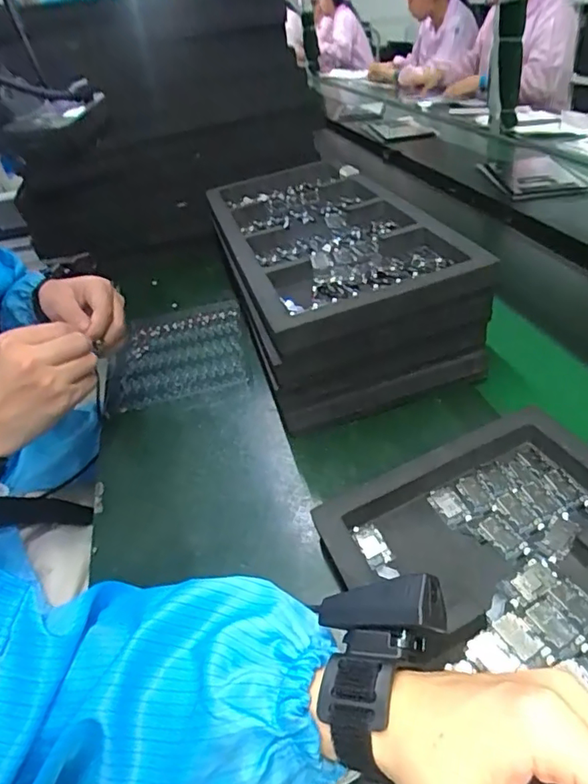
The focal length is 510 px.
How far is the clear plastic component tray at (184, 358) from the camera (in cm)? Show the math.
Edges: (102, 384), (244, 349)
Physical span ~ 19.0 cm
Span in the image = sqrt((244 - 102)**2 + (384 - 349)**2) = 146 px
Distance = focal length * physical span / span in the image = 510 * 19.0 / 146 = 66.4 cm
